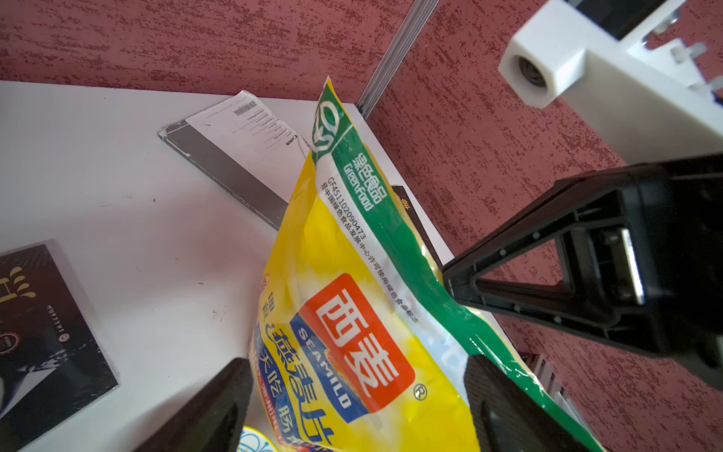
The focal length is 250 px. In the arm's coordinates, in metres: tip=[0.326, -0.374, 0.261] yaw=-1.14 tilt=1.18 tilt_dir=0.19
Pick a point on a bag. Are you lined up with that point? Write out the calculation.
Bag: pixel (365, 341)
Spot straight below the gripper: (265, 398)
Offset right in the image ~ 0.023 m
Offset up in the image ~ 0.018 m
Image right, in the arm's axes = (cos(yaw), sin(yaw)) = (cos(-1.14), sin(-1.14)) = (0.418, -0.909)
Image up, in the arm's axes = (-sin(yaw), cos(yaw)) = (0.909, 0.418)
Move = offset right * image right + offset up * image up = 0.023 * (0.418, -0.909) + 0.018 * (0.909, 0.418) = (0.026, -0.013) m
Target = tip + move = (0.326, -0.374) + (0.026, -0.013) = (0.352, -0.387) m
Distance to move = sqrt(0.026**2 + (-0.013)**2) = 0.029 m
Lined up (within 0.02 m)? 0.029 >= 0.02, so no
